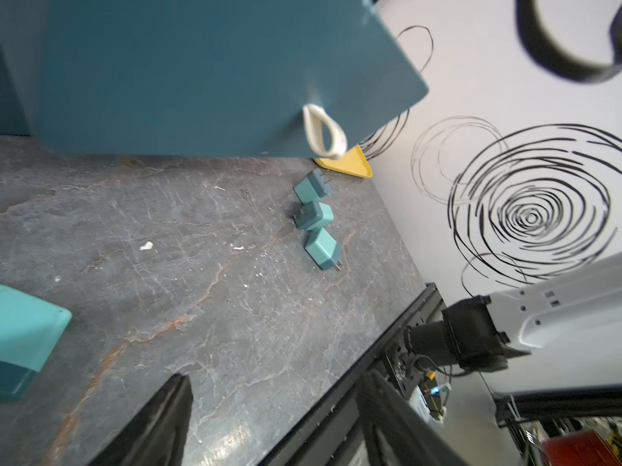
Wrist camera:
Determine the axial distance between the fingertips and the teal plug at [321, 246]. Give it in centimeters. The teal plug at [321, 246]: 25.6 centimeters.
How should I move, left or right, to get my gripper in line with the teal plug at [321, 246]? Right, that's it.
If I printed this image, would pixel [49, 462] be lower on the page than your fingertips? Yes.
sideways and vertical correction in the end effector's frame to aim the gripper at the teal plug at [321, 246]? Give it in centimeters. Go 6.7 centimeters right and 8.9 centimeters down.
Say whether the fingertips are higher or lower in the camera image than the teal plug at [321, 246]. The fingertips are lower in the camera image.
